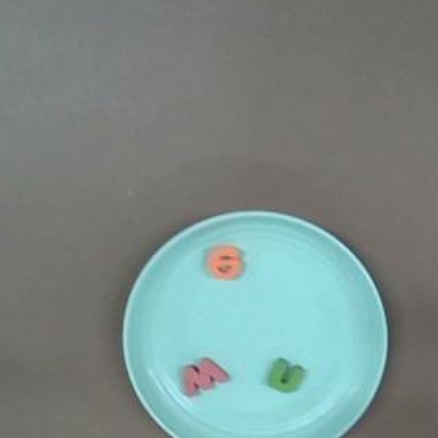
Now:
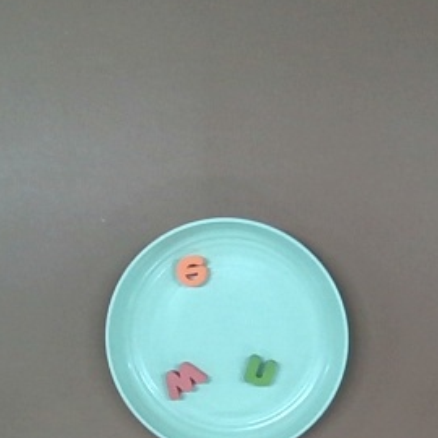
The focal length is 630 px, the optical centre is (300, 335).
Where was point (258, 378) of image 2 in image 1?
[283, 384]
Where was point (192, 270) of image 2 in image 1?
[225, 262]
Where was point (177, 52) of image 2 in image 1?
[235, 10]
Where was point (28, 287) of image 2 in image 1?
[38, 257]
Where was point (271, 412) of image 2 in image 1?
[292, 419]
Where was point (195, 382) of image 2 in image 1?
[214, 379]
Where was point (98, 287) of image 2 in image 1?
[117, 266]
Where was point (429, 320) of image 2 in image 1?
out of view
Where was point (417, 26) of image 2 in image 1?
out of view
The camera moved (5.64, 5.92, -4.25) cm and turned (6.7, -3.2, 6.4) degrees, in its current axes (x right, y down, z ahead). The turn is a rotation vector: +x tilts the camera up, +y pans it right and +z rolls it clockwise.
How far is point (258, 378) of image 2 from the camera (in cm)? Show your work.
In image 1: (283, 384)
Lens distortion: small
With the camera's turn undone = (283, 384) rotated by (-6.7, 3.2, -6.4) degrees = (328, 459)
Parallax in y = 459 - 378 = 81 px
Pixels from centre = 459 - 335 = 124 px
Depth = (focal length * move down - pixels from centre * move ahead) / parallax = (630 * 5.92 - 124 * (-4.25)) / 81 = (3729.6 - (-527)) / 81 = 4256.6 / 81 = 52.6 cm
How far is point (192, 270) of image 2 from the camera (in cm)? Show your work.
In image 1: (225, 262)
Lens distortion: small
With the camera's turn undone = (225, 262) rotated by (-6.7, 3.2, -6.4) degrees = (257, 343)
Parallax in y = 343 - 270 = 73 px
Pixels from centre = 343 - 335 = 8 px
Depth = (focal length * move down - pixels from centre * move ahead) / parallax = (630 * 5.92 - 8 * (-4.25)) / 73 = (3729.6 - (-34)) / 73 = 3763.6 / 73 = 51.6 cm
